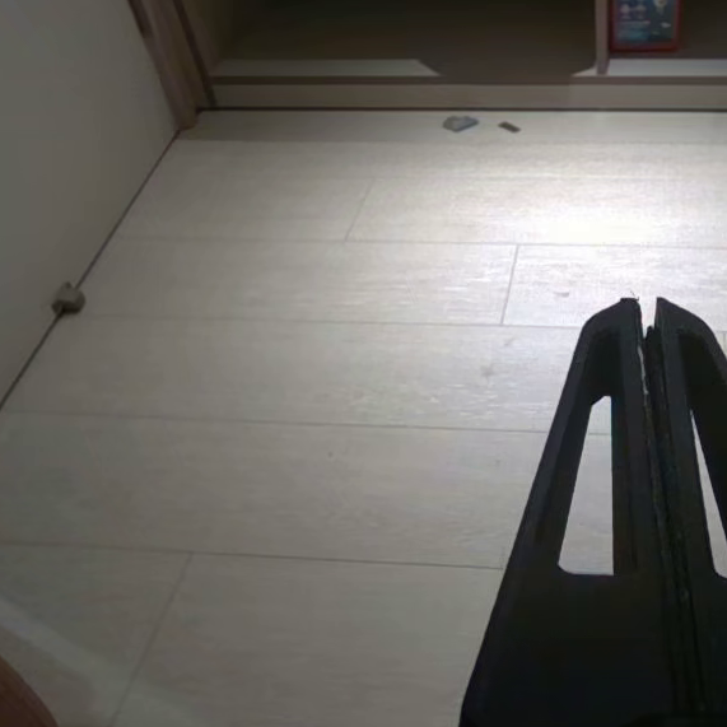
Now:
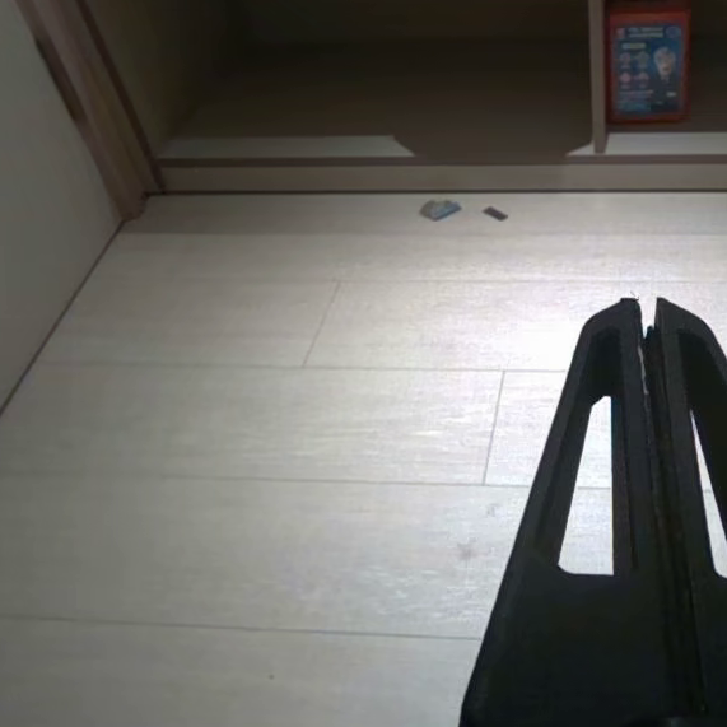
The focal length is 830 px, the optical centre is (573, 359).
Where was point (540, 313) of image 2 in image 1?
[549, 203]
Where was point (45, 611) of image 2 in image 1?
[139, 413]
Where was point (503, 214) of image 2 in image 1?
[516, 127]
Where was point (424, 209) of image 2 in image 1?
[446, 123]
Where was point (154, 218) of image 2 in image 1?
[206, 129]
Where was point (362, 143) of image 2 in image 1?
[392, 65]
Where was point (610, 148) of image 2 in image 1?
[611, 70]
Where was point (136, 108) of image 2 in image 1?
[194, 29]
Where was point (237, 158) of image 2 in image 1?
[281, 76]
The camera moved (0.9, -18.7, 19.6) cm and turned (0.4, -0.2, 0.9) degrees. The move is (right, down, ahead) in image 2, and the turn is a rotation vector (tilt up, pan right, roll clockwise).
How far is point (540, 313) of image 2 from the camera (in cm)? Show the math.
Match in image 1: (549, 203)
Lens distortion: small
With the camera's turn undone = (549, 203) rotated by (-0.4, 0.2, -0.9) degrees = (550, 209)
Parallax in y = 209 - 313 = -104 px
Pixels from centre = 209 - 359 = -150 px
Depth = (focal length · move down - pixels from centre · move ahead) / parallax = (830 · (-18.7) - (-150) · 19.6) / (-104) = (-15521 - (-2940)) / (-104) = -12581 / (-104) = 121.0 cm
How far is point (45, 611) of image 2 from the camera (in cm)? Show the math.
Match in image 1: (139, 413)
Lens distortion: too large to triangulate
Estimated depth ≈ 89.1 cm
